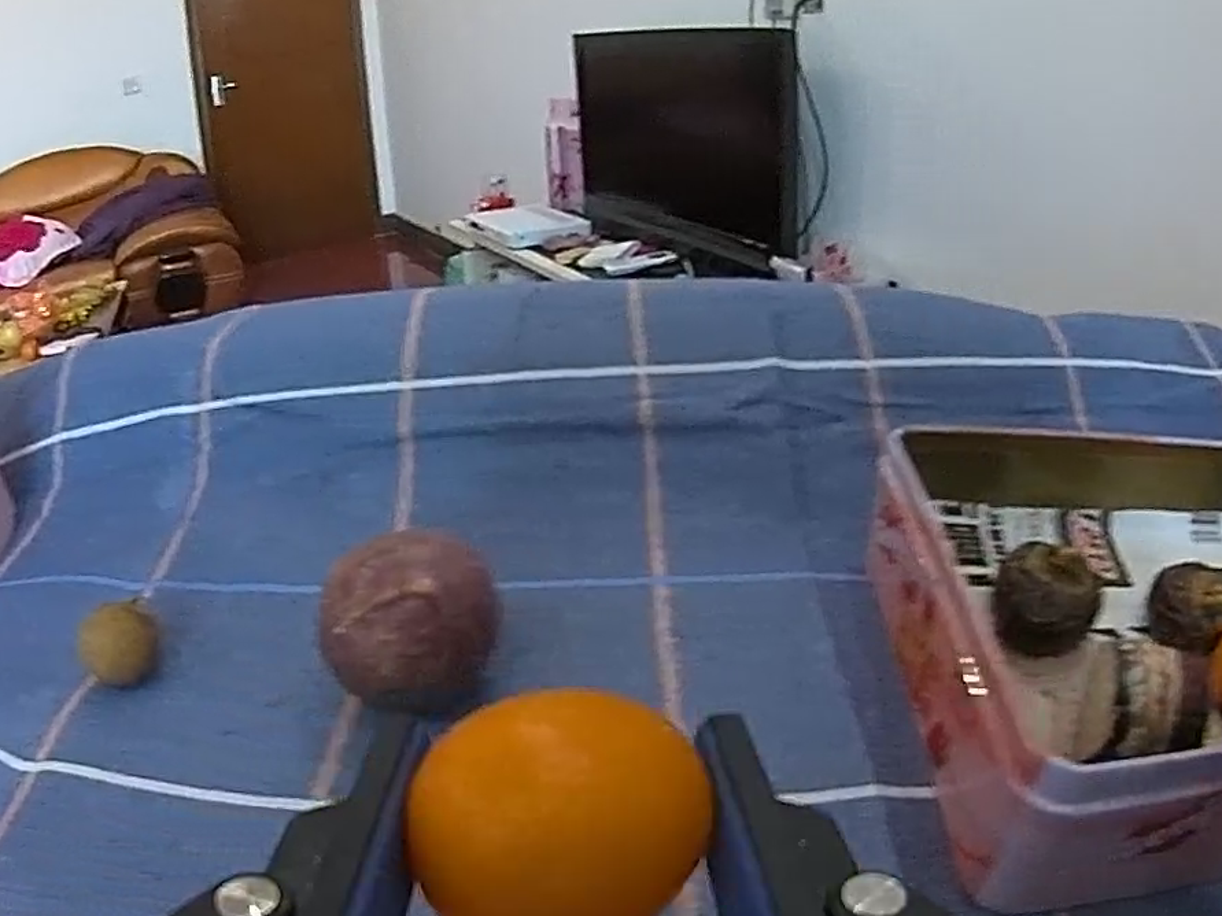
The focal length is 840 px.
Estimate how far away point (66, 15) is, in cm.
291.9
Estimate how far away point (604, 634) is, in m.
0.251
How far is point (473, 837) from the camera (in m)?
0.091
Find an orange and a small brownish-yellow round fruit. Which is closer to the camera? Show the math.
Orange: at (557, 811), depth: about 9.1 cm
Small brownish-yellow round fruit: at (115, 643), depth: about 22.8 cm
Comparison: 9.1 < 22.8
Answer: orange
